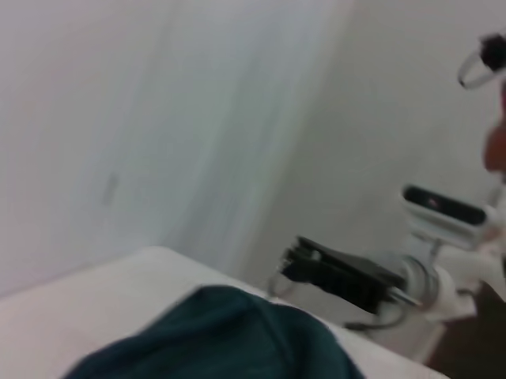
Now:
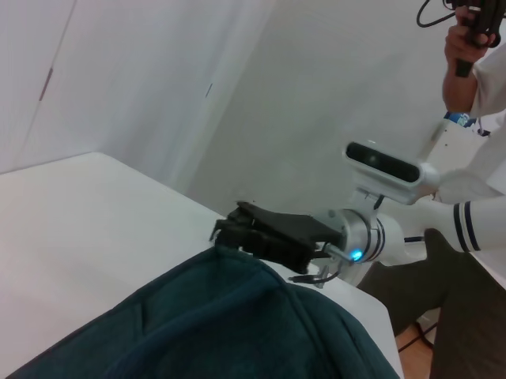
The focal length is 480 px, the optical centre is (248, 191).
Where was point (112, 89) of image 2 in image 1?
[167, 184]
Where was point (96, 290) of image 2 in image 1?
out of view
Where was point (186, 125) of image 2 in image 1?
[237, 211]
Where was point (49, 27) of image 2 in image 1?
[110, 136]
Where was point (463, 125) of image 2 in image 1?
out of view
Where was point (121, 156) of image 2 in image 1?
[177, 246]
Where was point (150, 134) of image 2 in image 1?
[203, 222]
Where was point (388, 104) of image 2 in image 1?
[439, 173]
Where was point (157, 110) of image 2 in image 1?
[209, 199]
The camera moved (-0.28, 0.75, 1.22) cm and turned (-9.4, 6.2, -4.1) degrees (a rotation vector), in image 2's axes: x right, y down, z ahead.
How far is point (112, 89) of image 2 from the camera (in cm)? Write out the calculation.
Match in image 1: (167, 184)
Lens distortion: small
Corrected for the turn = (167, 184) rotated by (9.4, -6.2, 4.1) degrees = (114, 95)
Shift in y = 95 − 89 = 6 px, too small to triangulate
Estimated depth ≈ 78.1 cm
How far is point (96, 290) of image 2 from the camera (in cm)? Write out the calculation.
Match in image 1: out of view, so can't triangulate
Estimated depth ≈ 49.9 cm
